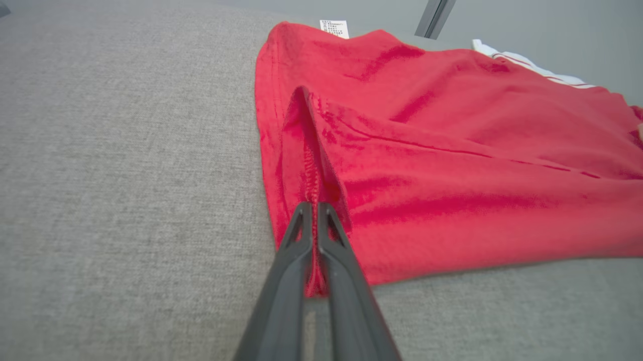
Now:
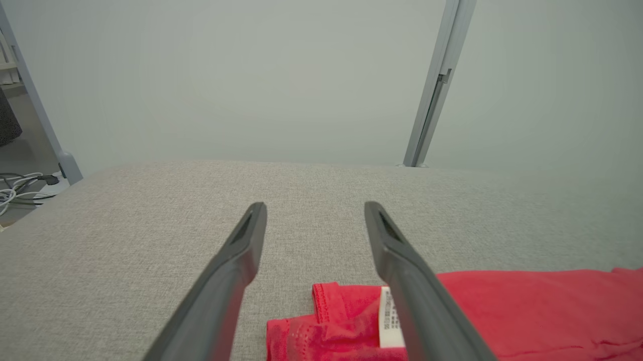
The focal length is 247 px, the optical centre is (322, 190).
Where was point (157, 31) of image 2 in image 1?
out of view
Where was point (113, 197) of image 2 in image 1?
[57, 20]
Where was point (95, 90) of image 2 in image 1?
out of view
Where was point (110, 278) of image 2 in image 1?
[60, 89]
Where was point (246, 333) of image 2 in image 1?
[236, 146]
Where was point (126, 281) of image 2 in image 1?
[81, 92]
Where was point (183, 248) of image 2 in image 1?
[151, 66]
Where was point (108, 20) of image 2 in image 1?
out of view
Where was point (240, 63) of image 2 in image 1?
out of view
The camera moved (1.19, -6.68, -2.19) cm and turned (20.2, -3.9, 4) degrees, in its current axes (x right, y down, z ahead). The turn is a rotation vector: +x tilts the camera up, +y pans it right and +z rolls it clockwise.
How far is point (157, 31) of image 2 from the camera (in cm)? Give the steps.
Same point in image 1: out of view, so can't triangulate
Depth by eye ~ 52.0 cm
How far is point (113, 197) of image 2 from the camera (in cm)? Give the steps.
Same point in image 1: (57, 20)
Lens distortion: too large to triangulate
Depth by eye ~ 28.9 cm
